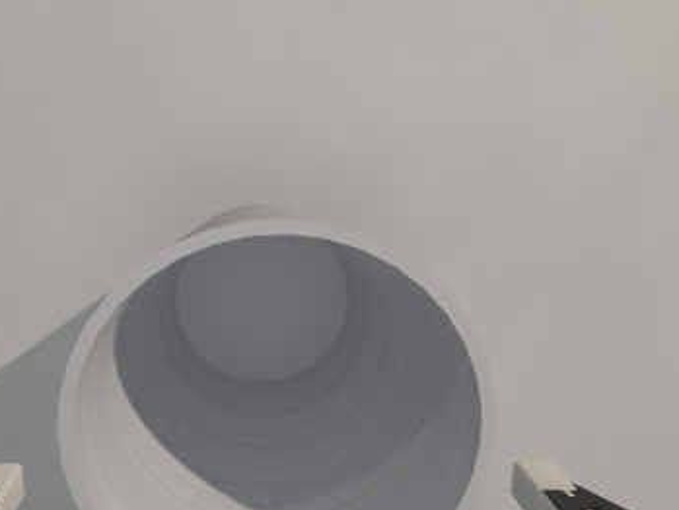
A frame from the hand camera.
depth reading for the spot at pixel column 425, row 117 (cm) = 25.7
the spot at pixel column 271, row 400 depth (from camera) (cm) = 25.2
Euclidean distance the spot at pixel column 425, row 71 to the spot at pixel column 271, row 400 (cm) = 11.5
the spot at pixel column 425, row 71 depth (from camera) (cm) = 25.4
